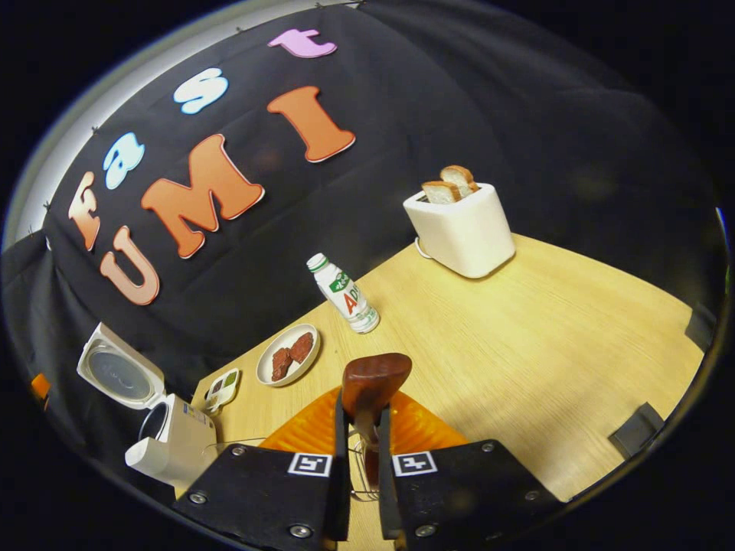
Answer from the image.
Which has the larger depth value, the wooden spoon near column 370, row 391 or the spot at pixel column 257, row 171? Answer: The spot at pixel column 257, row 171
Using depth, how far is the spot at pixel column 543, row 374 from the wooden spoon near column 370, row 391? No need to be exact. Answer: ~26 cm
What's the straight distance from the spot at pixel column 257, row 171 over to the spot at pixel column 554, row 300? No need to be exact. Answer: ~78 cm
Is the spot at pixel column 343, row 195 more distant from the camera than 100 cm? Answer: Nope
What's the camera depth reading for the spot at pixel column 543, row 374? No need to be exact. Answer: ~22 cm
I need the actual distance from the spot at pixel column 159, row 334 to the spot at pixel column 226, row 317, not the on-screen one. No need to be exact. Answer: ~39 cm
